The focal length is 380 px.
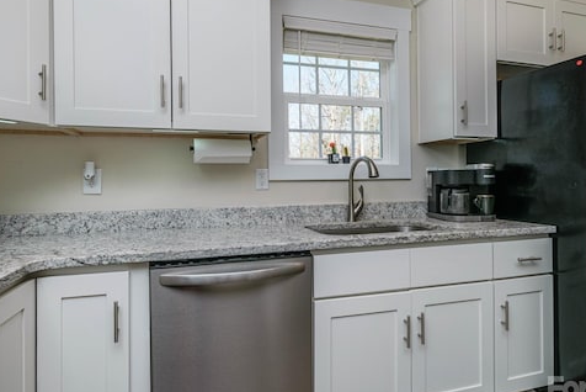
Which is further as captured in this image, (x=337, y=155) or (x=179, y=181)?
(x=337, y=155)

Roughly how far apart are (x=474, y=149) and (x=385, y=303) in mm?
1311

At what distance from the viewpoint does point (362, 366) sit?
1593 mm

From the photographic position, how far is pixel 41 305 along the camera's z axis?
120 centimetres

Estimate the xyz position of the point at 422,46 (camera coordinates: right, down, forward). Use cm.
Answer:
(78, -90, 229)

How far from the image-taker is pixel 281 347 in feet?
4.68

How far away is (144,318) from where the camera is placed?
1311mm

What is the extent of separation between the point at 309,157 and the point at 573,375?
167 centimetres

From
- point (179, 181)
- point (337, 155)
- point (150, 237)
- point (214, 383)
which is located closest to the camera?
point (214, 383)

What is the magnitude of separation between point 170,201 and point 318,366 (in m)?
1.03

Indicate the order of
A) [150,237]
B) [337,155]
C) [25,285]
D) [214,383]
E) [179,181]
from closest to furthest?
[25,285] < [214,383] < [150,237] < [179,181] < [337,155]

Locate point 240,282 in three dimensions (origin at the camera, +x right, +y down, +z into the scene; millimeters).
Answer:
(-185, 304, 1339)

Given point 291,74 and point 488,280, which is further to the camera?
point 291,74

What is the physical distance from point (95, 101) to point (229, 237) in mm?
759

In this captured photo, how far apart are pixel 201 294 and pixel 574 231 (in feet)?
5.58

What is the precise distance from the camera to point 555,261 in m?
1.92

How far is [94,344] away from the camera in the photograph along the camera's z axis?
126cm

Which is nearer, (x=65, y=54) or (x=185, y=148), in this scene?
(x=65, y=54)

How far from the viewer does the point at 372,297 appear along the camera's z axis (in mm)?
1600

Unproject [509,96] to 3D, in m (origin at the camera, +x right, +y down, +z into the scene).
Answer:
(1.19, -0.55, 2.12)

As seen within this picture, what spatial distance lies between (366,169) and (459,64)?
750 millimetres

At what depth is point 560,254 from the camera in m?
1.89

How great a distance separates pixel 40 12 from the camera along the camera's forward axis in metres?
1.36
